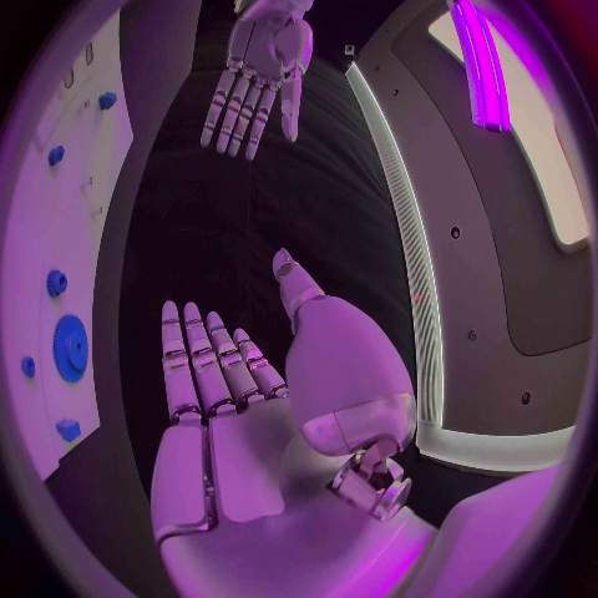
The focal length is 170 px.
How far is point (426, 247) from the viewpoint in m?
0.959

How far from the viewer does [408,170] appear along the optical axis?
1059 mm

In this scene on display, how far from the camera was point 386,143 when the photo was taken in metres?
1.178

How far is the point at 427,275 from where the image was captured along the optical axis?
0.945 m
